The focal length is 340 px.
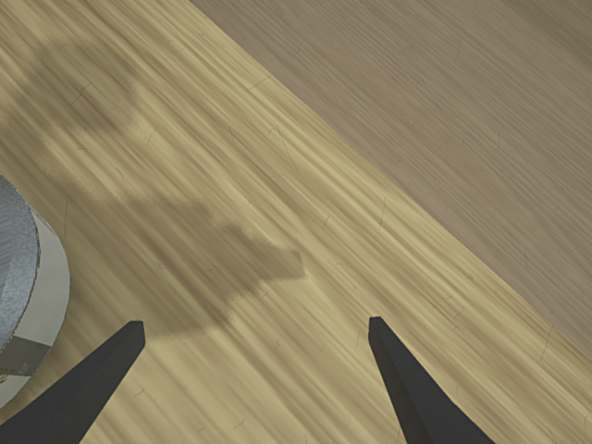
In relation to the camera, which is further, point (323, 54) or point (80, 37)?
point (323, 54)

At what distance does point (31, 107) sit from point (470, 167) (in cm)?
22.0

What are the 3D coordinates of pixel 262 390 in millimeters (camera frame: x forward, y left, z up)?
(119, 12, -59)

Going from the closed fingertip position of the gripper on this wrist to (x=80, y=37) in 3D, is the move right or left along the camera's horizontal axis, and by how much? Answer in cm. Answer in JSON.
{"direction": "left", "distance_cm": 9.4}

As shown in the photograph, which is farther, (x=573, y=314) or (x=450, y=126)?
(x=450, y=126)

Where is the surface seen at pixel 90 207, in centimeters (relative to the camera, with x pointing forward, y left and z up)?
(13.1, 8.0, 0.6)

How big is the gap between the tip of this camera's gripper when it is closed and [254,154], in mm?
89

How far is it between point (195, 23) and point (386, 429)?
217 millimetres

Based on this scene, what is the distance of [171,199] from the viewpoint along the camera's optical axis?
5.56 inches

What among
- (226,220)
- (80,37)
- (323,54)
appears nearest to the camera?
(226,220)

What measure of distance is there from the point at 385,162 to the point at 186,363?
13.5cm

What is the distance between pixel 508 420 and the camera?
0.136 m

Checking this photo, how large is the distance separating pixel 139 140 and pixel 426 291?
0.144 m

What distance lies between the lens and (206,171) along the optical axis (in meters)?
0.151

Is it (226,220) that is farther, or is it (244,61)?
(244,61)

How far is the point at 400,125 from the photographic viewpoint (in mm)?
199

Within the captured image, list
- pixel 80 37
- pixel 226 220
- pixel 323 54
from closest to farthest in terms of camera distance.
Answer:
pixel 226 220
pixel 80 37
pixel 323 54

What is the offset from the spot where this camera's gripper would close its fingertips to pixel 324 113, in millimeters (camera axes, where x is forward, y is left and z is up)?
(89, -27, 92)

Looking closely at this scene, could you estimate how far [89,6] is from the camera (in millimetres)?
176

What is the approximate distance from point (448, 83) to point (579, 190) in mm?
106

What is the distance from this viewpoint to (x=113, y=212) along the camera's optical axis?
0.133m

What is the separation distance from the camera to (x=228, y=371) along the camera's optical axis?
0.119 meters

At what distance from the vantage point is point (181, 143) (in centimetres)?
15.4

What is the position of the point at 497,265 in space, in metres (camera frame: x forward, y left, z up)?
(0.171, -0.101, -0.022)

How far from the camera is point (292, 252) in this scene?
0.144 m

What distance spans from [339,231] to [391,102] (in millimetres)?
100
